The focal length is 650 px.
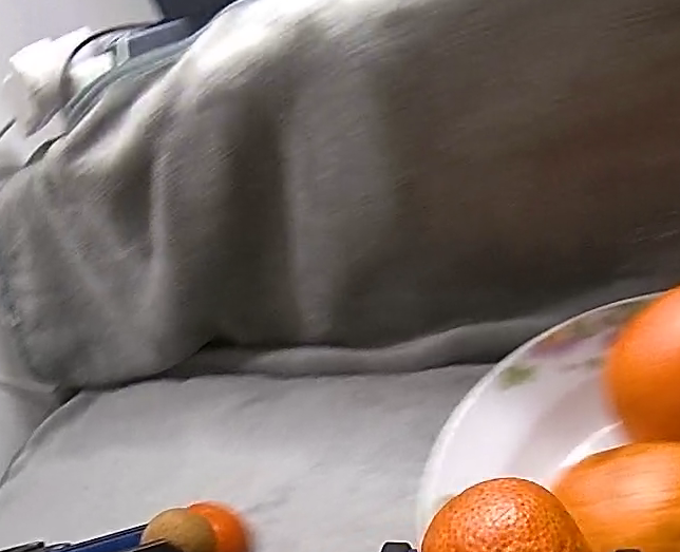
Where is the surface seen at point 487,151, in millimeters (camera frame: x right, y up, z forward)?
(59, 53, 263)

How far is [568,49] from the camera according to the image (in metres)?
0.223

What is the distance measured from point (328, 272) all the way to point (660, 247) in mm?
175

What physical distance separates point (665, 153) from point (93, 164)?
0.315m

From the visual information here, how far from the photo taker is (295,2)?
0.966 ft

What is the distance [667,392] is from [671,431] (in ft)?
0.044

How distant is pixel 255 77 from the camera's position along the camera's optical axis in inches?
12.07

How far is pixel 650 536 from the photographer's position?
0.129 meters

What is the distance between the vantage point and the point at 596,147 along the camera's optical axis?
0.792 ft

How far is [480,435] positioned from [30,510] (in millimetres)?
385

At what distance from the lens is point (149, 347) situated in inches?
18.35

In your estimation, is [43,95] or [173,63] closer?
[173,63]

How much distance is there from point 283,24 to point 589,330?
0.200m

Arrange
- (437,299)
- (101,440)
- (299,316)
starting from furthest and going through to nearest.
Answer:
(101,440), (299,316), (437,299)

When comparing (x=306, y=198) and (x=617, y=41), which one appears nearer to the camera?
(x=617, y=41)

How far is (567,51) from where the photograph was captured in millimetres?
223

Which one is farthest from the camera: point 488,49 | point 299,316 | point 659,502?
point 299,316

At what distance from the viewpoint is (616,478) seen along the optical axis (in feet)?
0.480

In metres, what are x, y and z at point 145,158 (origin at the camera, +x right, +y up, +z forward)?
(-0.114, 0.070, 0.362)

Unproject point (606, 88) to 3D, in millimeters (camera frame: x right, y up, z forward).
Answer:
(96, 75, 225)

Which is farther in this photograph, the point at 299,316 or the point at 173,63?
the point at 299,316

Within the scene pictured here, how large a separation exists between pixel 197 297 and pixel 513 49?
0.834 feet

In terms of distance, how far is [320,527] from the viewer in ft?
0.943
